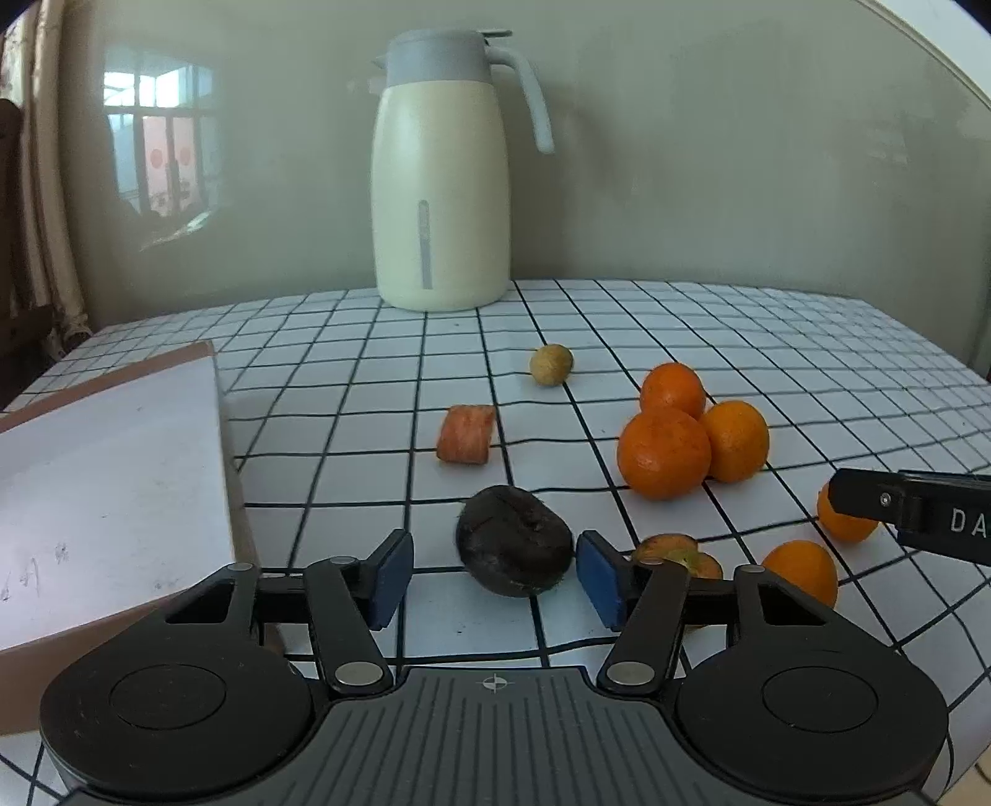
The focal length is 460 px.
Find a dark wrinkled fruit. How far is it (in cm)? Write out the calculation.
Pixel: (515, 540)
Opposite edges: (468, 499), (554, 585)
Size in pixels = sqrt((554 - 468)**2 + (585 - 499)**2) = 122 px
Physical size ~ 4.2 cm
Depth = focal length * physical size / size in pixels = 460 * 4.2 / 122 = 15.8 cm
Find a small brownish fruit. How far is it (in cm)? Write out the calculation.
Pixel: (551, 364)
Opposite edges: (529, 365), (573, 365)
Size in pixels = 573 - 529 = 44 px
Physical size ~ 2.8 cm
Depth = focal length * physical size / size in pixels = 460 * 2.8 / 44 = 29.3 cm
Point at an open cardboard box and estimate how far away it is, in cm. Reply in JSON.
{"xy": [111, 472], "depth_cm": 20.2}
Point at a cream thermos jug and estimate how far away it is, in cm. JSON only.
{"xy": [441, 180], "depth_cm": 34.5}
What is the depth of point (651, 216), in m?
0.50
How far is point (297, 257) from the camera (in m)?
0.49
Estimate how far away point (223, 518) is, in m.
0.18
